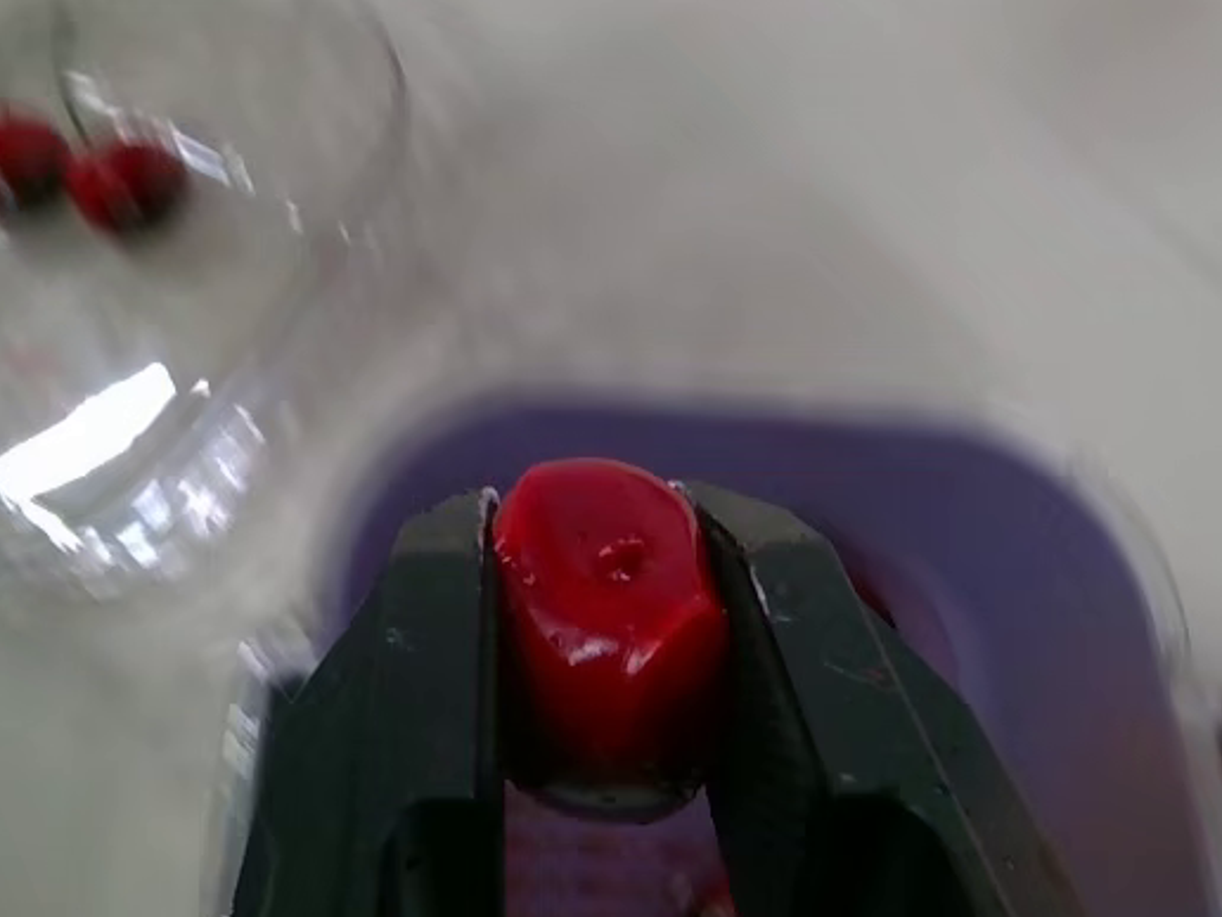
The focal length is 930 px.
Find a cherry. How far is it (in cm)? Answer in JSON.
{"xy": [612, 629], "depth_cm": 7.2}
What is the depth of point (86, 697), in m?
0.22
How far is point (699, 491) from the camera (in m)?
0.09
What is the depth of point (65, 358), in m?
0.26
